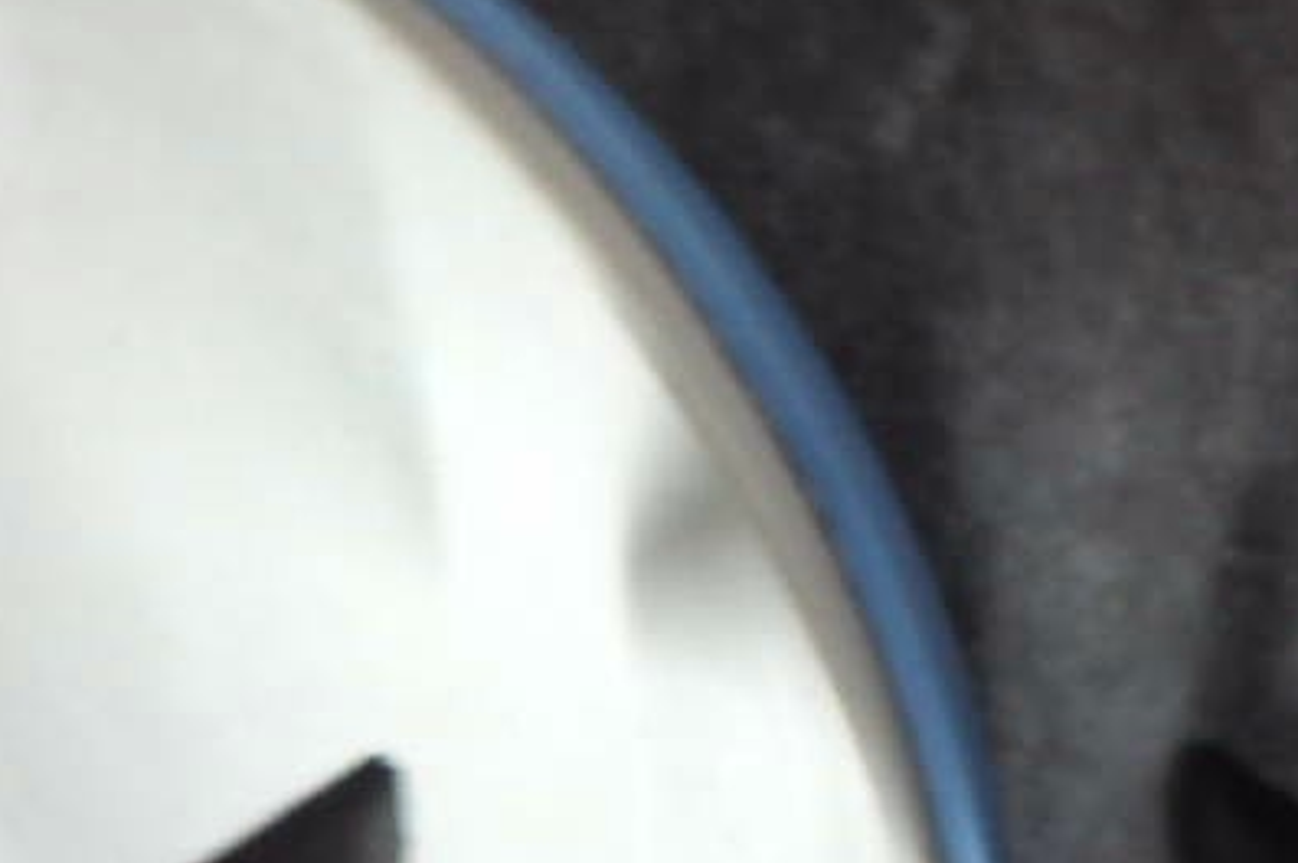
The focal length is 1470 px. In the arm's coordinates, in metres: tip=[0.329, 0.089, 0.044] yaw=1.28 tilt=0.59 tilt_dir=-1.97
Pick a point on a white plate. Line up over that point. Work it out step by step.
White plate: at (138, 420)
Where the gripper would land: (837, 770)
Gap right in the image ≈ -0.092 m
Gap up in the image ≈ 0.015 m
Image right, in the arm's axes = (cos(yaw), sin(yaw)) = (cos(1.28), sin(1.28)) = (0.287, 0.958)
Image up, in the arm's axes = (-sin(yaw), cos(yaw)) = (-0.958, 0.287)
Move = gap right × image right + gap up × image up = -0.092 × (0.287, 0.958) + 0.015 × (-0.958, 0.287) = (-0.041, -0.084) m
Target = tip + move = (0.329, 0.089) + (-0.041, -0.084) = (0.288, 0.005) m
Length of the move = √((-0.041)² + (-0.084)²) = 0.093 m
Already lined up (within 0.02 m)? 0.093 ≥ 0.02, so no
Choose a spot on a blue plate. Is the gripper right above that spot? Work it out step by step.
Blue plate: at (861, 550)
Where the gripper would land: (837, 770)
Gap right in the image ≈ 0.011 m
Gap up in the image ≈ 0.028 m
Image right, in the arm's axes = (cos(yaw), sin(yaw)) = (cos(1.28), sin(1.28)) = (0.287, 0.958)
Image up, in the arm's axes = (-sin(yaw), cos(yaw)) = (-0.958, 0.287)
Move = gap right × image right + gap up × image up = 0.011 × (0.287, 0.958) + 0.028 × (-0.958, 0.287) = (-0.024, 0.019) m
Target = tip + move = (0.329, 0.089) + (-0.024, 0.019) = (0.305, 0.108) m
Length of the move = √((-0.024)² + 0.019²) = 0.031 m
Lined up (within 0.02 m)? 0.031 ≥ 0.02, so no
